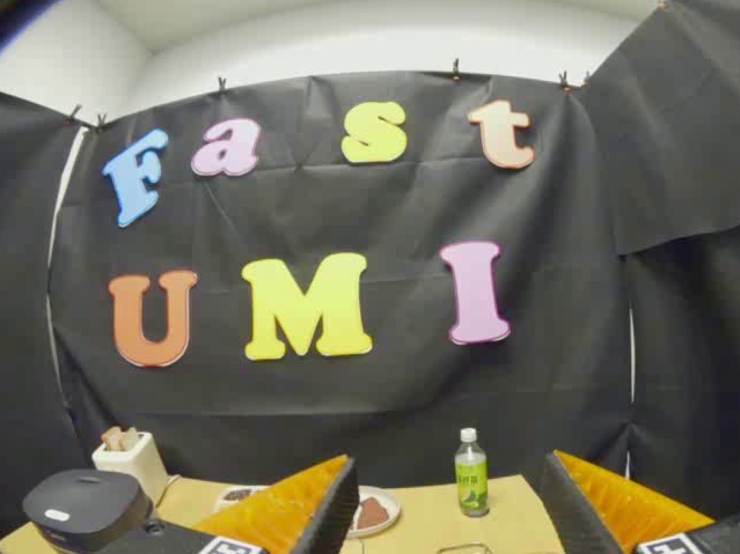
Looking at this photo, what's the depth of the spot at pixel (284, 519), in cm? 8.7 cm
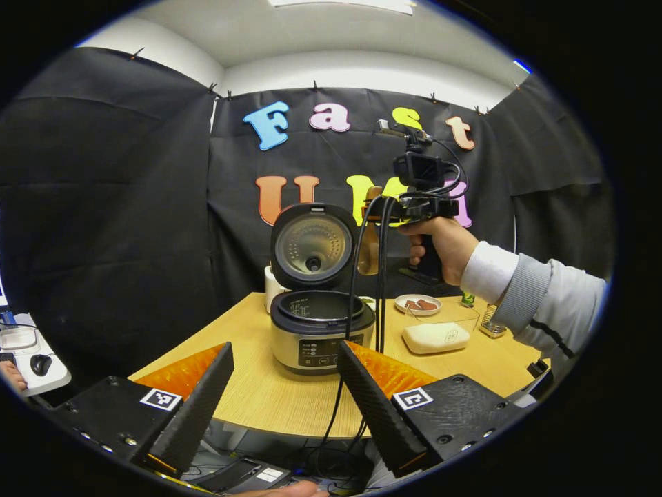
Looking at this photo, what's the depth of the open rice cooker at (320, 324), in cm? 37.7 cm
